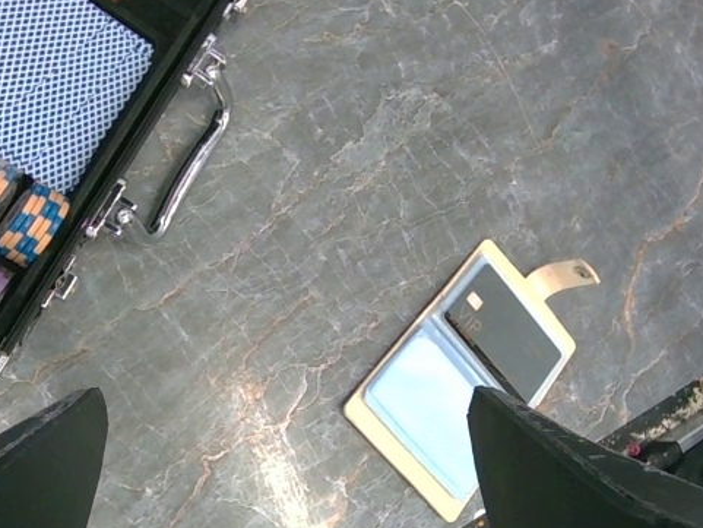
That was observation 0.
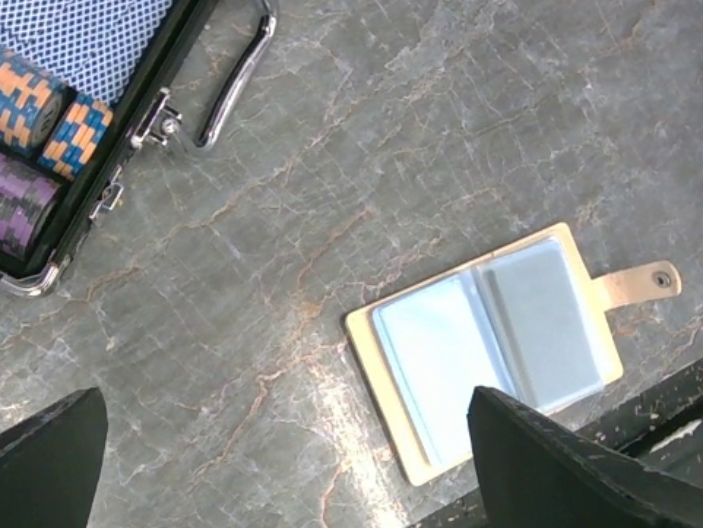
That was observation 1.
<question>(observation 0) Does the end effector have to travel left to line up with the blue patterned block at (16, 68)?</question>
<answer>yep</answer>
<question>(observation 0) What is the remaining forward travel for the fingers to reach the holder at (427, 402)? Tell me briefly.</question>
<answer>Approx. 13.2 centimetres.</answer>
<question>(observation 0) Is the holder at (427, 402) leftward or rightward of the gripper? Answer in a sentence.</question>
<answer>For the holder at (427, 402), it's right.</answer>
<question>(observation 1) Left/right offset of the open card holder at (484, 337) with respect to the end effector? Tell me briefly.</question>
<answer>Maybe 11.2 centimetres right.</answer>
